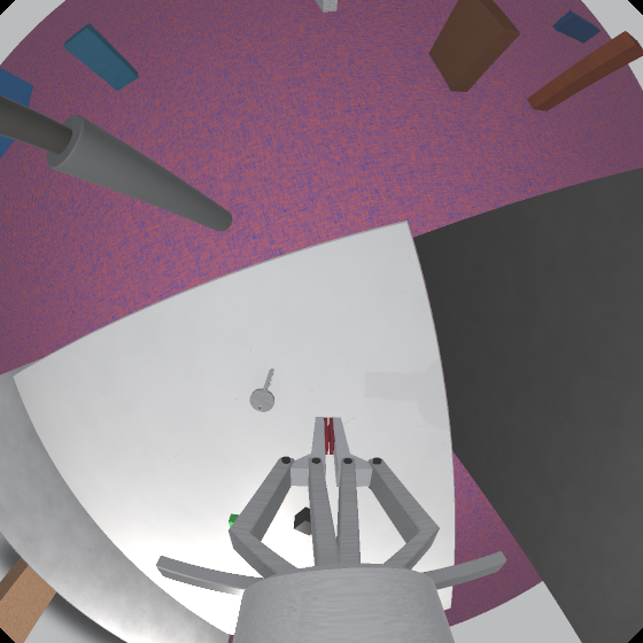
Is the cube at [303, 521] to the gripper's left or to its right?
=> left
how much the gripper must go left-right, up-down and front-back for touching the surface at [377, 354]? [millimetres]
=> 56 millimeters to the right, 17 millimeters up, 113 millimeters forward
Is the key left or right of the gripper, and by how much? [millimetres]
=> 66 millimeters to the left
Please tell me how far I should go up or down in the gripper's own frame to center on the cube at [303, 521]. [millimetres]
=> 211 millimeters down
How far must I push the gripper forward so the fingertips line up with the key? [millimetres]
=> 109 millimeters
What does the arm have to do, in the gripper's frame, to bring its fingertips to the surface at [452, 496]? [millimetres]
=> 197 millimeters to the right, 219 millimeters down, 114 millimeters forward
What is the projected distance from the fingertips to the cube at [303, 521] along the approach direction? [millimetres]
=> 86 millimeters
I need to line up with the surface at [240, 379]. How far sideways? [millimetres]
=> 92 millimeters to the left
